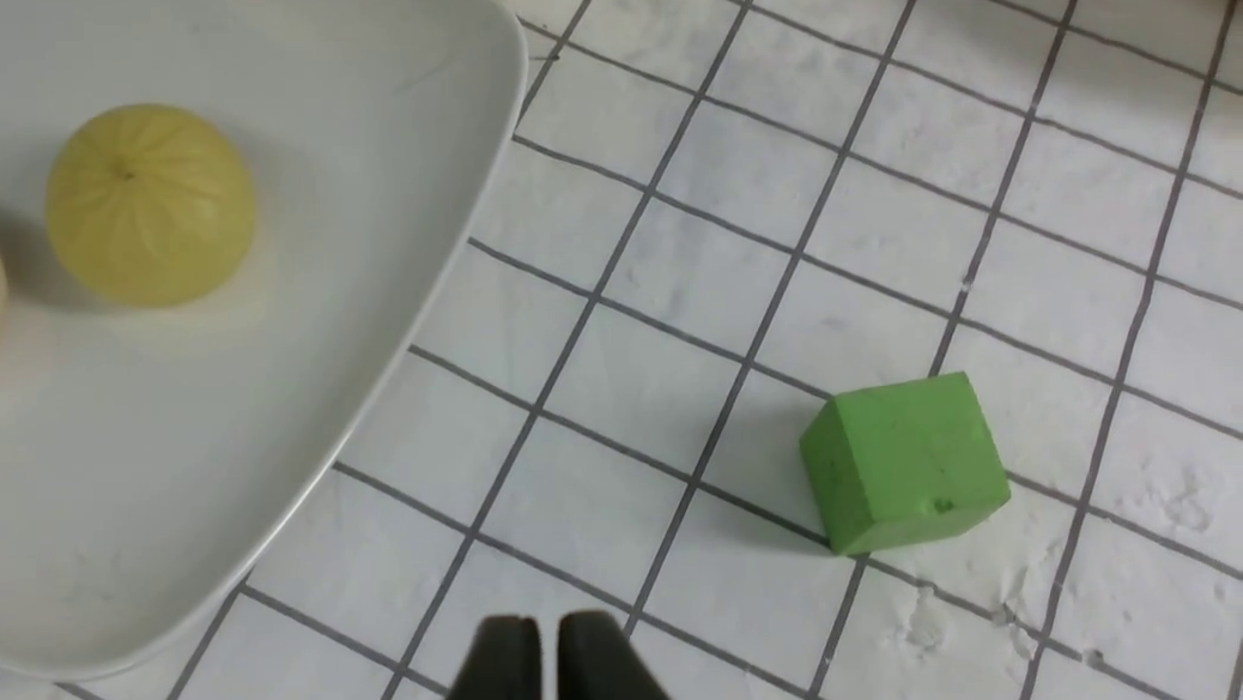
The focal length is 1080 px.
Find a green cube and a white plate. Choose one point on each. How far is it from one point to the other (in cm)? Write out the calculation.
Green cube: at (899, 453), depth ≈ 26.2 cm
White plate: at (37, 507), depth ≈ 28.8 cm
Offset in the image plane ≈ 21.9 cm
Depth offset = 28.8 - 26.2 = 2.6 cm
Total distance = sqrt(offset in the image plane^2 + depth offset^2) = sqrt(21.9^2 + 2.6^2) = 22.1 cm
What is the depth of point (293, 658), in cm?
27.8
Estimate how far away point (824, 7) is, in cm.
36.0
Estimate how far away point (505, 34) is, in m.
0.323
